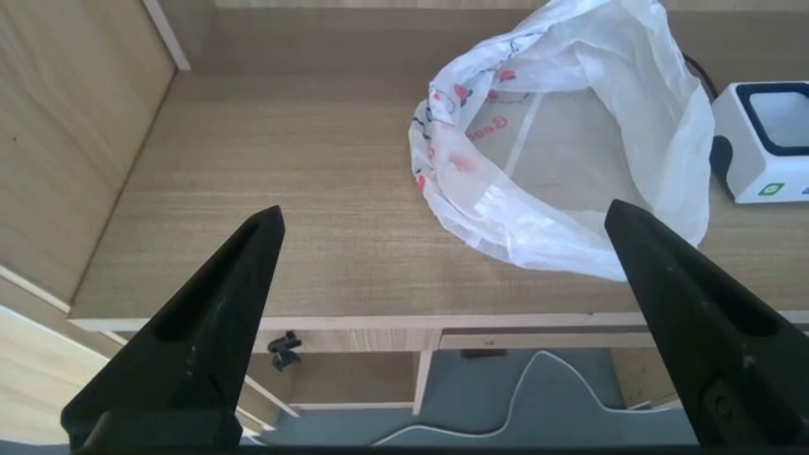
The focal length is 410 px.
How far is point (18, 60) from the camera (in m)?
0.28
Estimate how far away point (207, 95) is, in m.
0.47
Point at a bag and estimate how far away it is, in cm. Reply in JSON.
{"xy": [570, 139], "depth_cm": 45.0}
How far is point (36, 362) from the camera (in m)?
0.39
